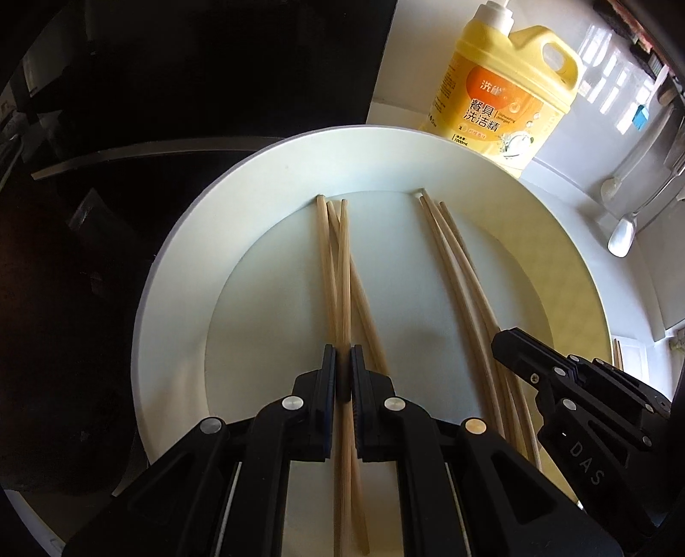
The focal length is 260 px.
Which is at a greater distance from the camera, the surface at (x=133, y=339) or the surface at (x=206, y=130)?
The surface at (x=206, y=130)
Could you estimate how far the surface at (x=184, y=147) is from the camera?
0.231 meters
camera to the surface at (x=445, y=349) distance pls
0.153 meters
Determine whether the surface at (x=375, y=200) is positioned farther from the camera than the surface at (x=465, y=387).
Yes
Please tell me the depth of the surface at (x=371, y=367) as seen from the camera.
0.140 meters
Estimate how far the surface at (x=465, y=387) lies from the surface at (x=206, y=130) in the physical scene.
0.335 meters
